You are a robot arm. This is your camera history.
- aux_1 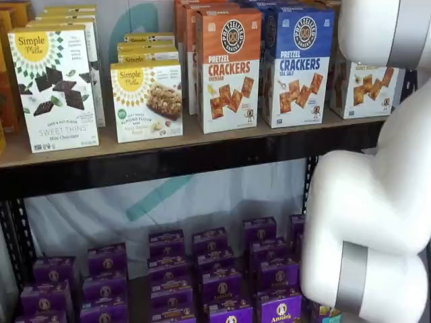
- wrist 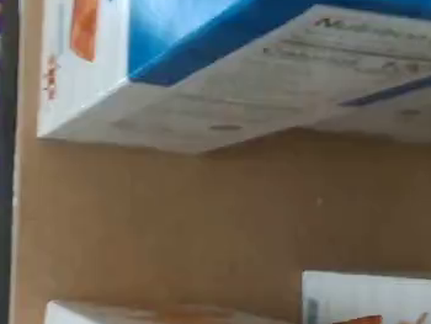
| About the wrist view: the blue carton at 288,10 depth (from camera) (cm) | 13.0 |
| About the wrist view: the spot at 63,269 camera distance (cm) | 30.9 |
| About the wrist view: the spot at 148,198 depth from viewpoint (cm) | 32.7 |
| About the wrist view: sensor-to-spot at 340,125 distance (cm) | 34.0 |
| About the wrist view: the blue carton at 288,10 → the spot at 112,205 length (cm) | 20.3 |
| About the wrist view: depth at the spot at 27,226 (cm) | 30.5 |
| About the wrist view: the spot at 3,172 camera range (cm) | 34.4 |
